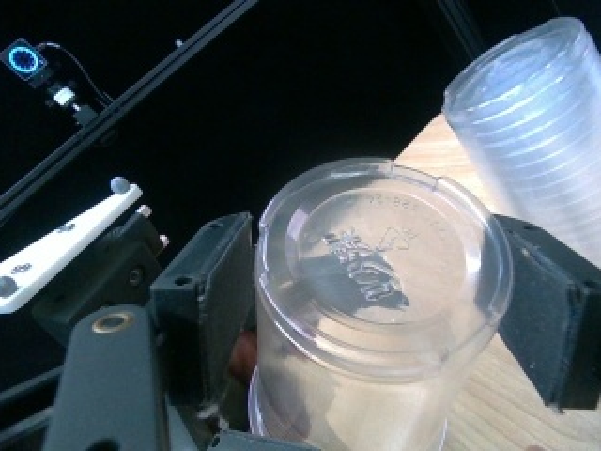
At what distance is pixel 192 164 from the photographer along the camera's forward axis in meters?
1.144

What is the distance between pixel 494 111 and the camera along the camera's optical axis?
12.7cm

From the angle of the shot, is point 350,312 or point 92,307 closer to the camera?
point 350,312

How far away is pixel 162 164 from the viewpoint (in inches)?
43.89

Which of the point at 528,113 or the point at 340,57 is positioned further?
the point at 340,57

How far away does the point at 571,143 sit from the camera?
124mm

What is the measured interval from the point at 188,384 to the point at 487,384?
24.0 centimetres

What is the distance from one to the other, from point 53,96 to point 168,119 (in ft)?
0.891

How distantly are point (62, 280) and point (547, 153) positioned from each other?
0.580 ft

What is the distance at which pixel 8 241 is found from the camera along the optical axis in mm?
1038

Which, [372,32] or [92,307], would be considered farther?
[372,32]

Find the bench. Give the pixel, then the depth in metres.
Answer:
(509, 403), 0.238 metres

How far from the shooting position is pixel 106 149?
1.058 metres

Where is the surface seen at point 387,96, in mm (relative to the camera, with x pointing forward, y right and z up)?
(1336, 292, 426)

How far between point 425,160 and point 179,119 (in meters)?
0.760

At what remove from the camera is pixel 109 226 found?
0.175 meters

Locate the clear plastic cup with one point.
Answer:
[380, 262]

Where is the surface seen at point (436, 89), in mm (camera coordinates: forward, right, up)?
(1449, 496, 494)

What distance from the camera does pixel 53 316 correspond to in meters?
0.149
